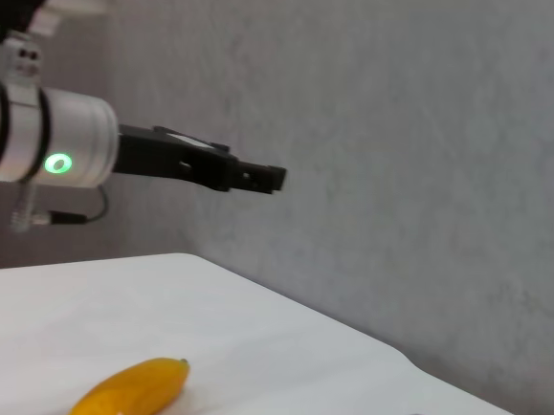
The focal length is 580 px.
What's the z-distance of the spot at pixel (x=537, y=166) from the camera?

~572 millimeters.

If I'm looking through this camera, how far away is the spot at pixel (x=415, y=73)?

~665 millimeters.

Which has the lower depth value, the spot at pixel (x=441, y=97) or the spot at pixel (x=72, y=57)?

The spot at pixel (x=441, y=97).

